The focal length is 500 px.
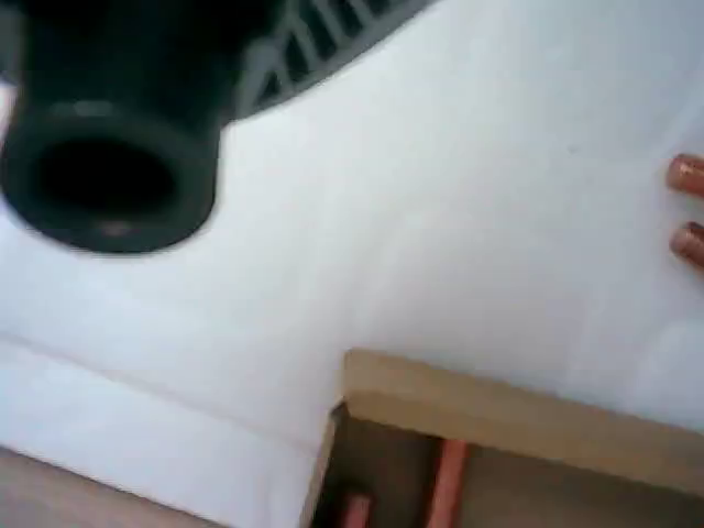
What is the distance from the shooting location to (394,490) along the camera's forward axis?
0.24 meters

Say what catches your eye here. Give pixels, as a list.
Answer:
- black sleeve (105, 177)
- cardboard box (517, 414)

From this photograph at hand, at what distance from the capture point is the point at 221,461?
0.766 ft

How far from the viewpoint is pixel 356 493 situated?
0.24 m

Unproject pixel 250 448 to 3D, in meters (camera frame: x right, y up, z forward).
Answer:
(-0.045, -0.091, 0.236)

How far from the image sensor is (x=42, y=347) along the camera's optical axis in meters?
0.23

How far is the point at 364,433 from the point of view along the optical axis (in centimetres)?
24.3

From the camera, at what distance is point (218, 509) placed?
22.9cm

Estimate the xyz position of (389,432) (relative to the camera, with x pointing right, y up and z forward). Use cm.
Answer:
(2.2, -8.6, 24.3)

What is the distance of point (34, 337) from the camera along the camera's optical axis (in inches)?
9.18

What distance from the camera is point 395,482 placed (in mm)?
241
